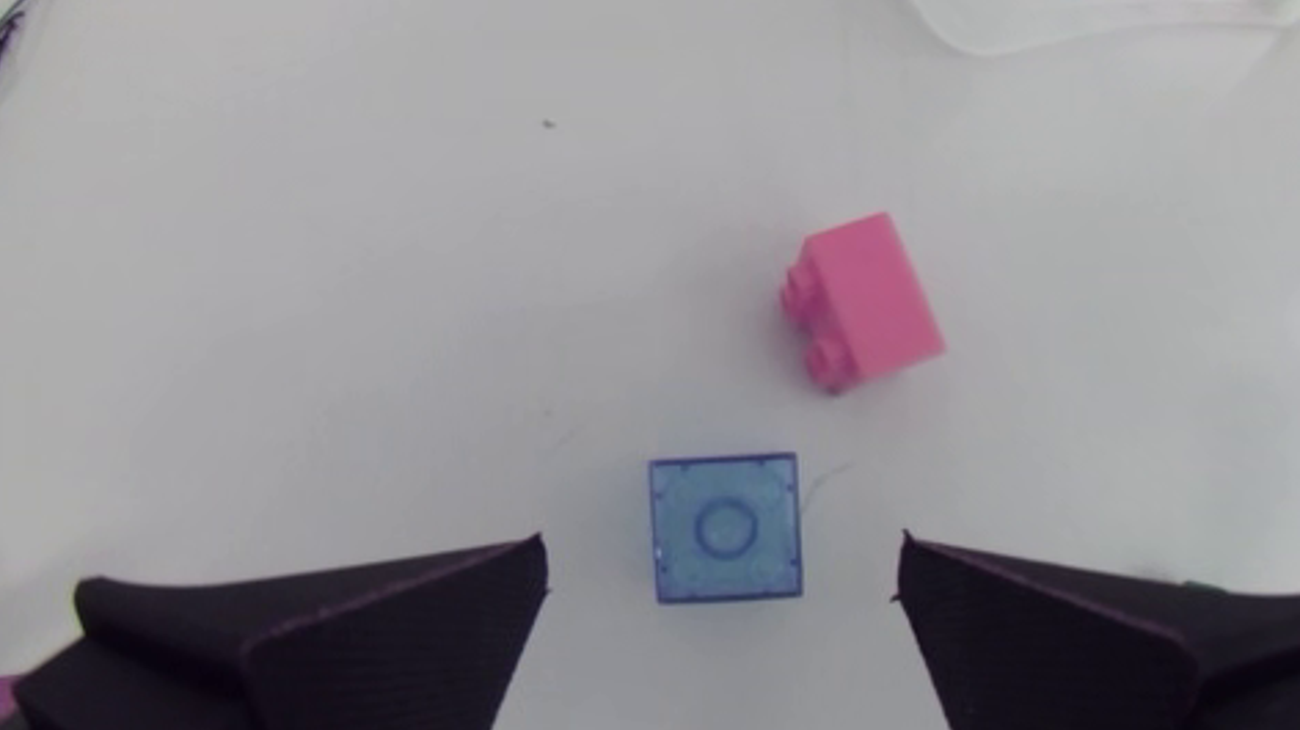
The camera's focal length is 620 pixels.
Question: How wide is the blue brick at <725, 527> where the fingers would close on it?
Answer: 3.1 cm

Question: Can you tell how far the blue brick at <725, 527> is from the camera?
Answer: 12.6 cm

